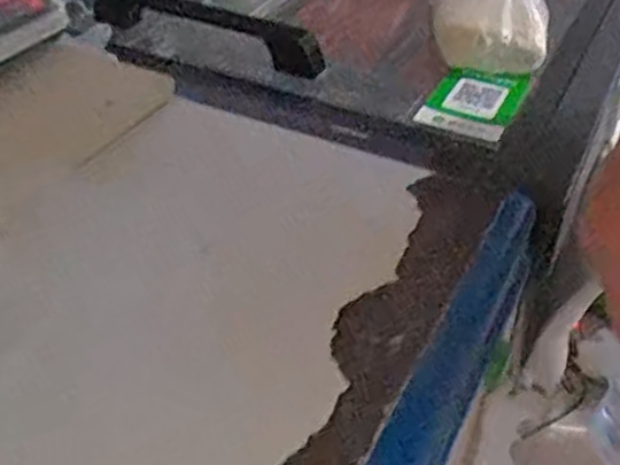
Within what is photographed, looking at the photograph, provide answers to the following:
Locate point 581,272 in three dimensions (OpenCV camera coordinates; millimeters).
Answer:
(300, 44, 812)

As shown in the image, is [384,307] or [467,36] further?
[467,36]

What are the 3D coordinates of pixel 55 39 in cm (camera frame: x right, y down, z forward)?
(-21.2, -16.2, 65.0)

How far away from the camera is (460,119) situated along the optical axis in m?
0.686

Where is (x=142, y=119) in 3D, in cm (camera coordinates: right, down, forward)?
(-13.0, -8.8, 60.3)

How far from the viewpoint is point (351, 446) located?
374 millimetres

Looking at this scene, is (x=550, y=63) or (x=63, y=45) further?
(x=550, y=63)

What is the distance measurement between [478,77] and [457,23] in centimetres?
6.2

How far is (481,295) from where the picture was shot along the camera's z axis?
47.5cm

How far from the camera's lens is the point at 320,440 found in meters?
0.377

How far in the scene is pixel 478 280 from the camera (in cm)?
47.2

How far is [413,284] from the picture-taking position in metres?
0.464

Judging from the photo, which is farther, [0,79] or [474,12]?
[474,12]

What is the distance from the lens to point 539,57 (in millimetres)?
744

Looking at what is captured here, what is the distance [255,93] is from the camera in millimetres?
713

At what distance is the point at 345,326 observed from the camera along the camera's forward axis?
1.437 feet

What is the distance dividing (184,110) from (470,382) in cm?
32.5

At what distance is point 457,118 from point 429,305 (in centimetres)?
28.7

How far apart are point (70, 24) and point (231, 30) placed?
0.501ft

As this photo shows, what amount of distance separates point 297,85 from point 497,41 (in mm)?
200

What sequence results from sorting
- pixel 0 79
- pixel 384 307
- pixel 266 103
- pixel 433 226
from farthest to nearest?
pixel 266 103
pixel 0 79
pixel 433 226
pixel 384 307

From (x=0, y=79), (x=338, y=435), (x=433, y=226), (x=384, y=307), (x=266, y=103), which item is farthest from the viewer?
(x=266, y=103)

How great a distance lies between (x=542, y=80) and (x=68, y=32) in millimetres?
455
